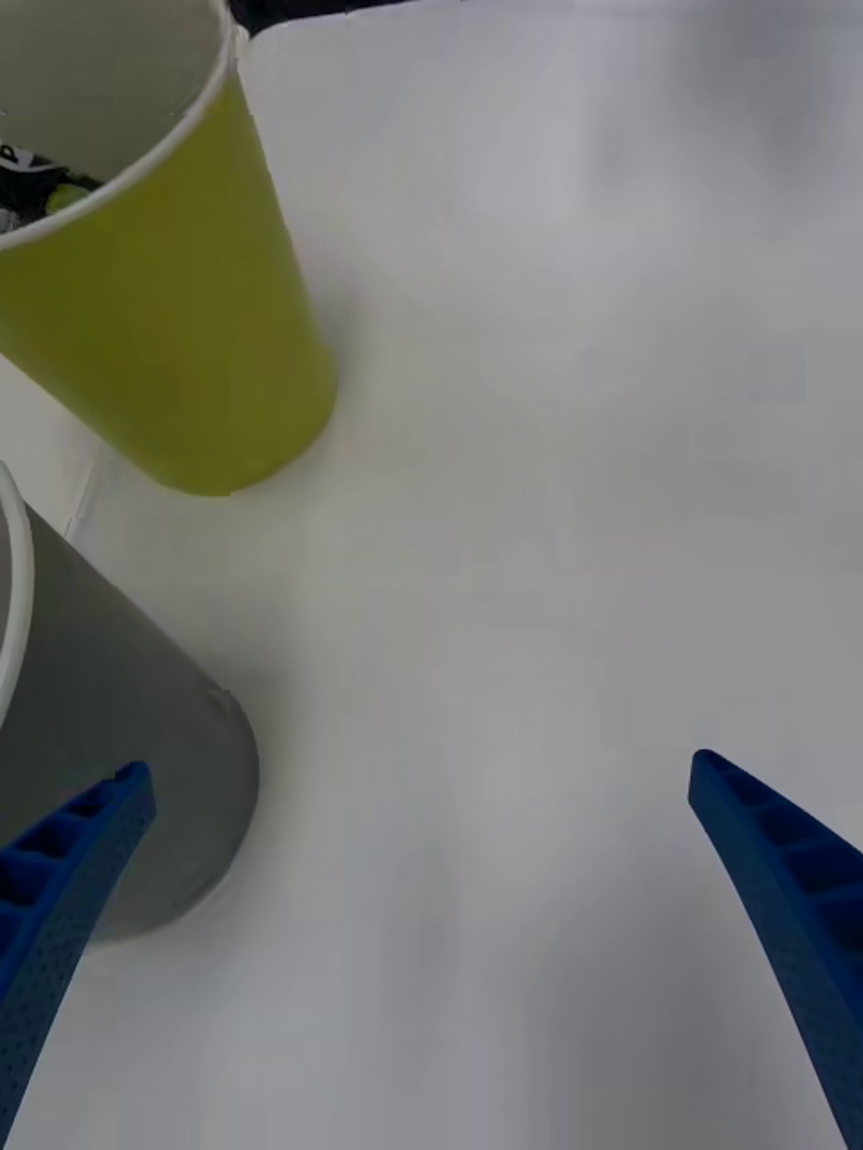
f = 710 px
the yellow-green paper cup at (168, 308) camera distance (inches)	13.3
